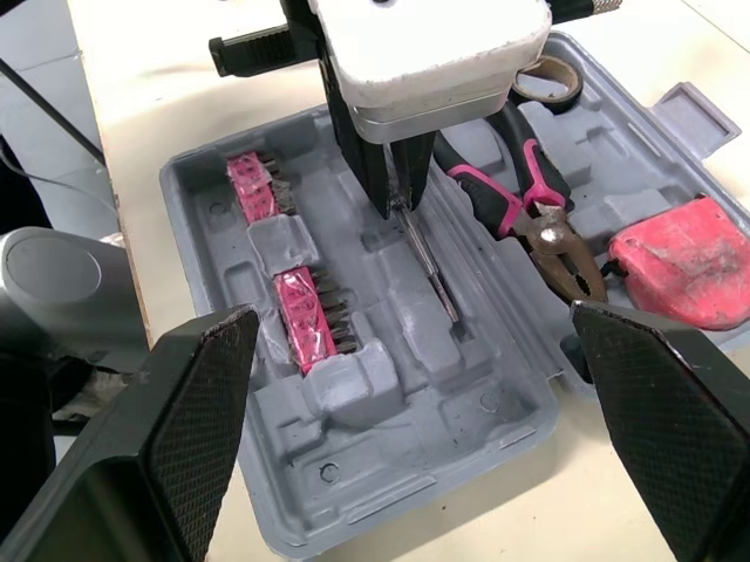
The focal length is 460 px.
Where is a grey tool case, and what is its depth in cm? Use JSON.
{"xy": [399, 470], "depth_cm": 17.3}
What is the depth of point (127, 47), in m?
0.37
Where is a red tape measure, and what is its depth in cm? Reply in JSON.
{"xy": [686, 256], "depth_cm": 19.1}
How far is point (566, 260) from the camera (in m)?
0.20
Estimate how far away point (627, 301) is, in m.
0.20
